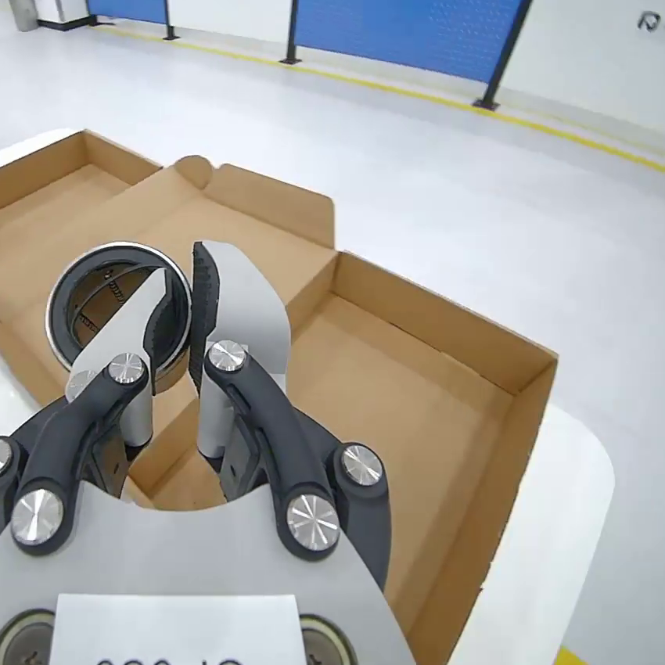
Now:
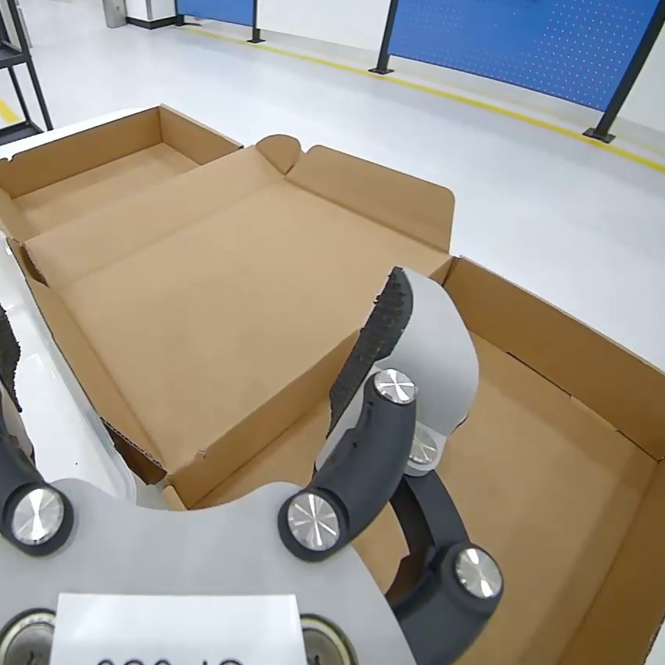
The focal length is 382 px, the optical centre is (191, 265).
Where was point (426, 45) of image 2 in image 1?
[328, 34]
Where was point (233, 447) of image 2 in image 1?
[177, 433]
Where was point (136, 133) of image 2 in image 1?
[63, 158]
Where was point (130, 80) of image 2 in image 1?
[47, 86]
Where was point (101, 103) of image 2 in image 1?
[20, 113]
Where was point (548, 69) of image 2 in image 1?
[438, 49]
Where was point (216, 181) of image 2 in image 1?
[141, 205]
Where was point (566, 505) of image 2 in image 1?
[437, 432]
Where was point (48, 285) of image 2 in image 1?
[0, 321]
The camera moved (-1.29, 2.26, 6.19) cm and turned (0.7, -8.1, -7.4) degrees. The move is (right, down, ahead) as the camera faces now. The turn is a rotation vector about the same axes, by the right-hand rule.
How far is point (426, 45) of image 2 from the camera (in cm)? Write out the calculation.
In image 1: (328, 34)
Lens distortion: too large to triangulate
Estimated depth ≈ 252.6 cm
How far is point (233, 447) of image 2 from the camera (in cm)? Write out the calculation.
In image 1: (177, 433)
Lens distortion: small
With the camera's turn undone = (177, 433) rotated by (-0.7, 8.1, 7.4) degrees = (209, 439)
Disparity in x = 209 - 233 = -24 px
Pixels from centre = 209 - 191 = 18 px
Depth = (focal length × move right - pixels from centre × move ahead) / disparity = (382 × (-1.29) - 18 × 6.19) / (-24) = (-492.78 - 111.42) / (-24) = -604.2 / (-24) = 25.2 cm
